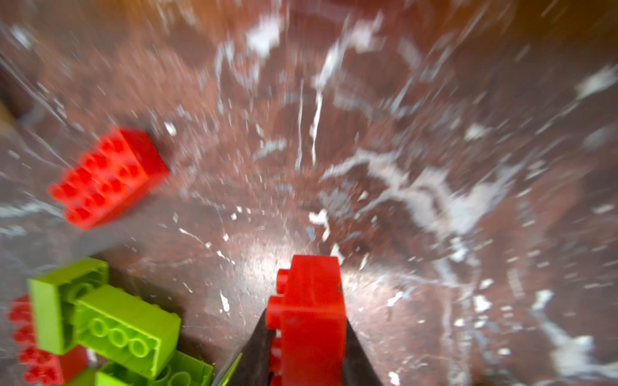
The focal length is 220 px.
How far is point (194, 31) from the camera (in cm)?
12.6
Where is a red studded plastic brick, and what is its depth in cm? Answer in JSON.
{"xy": [117, 173], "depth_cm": 12.5}
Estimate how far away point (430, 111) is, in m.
0.110
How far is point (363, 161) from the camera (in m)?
0.120
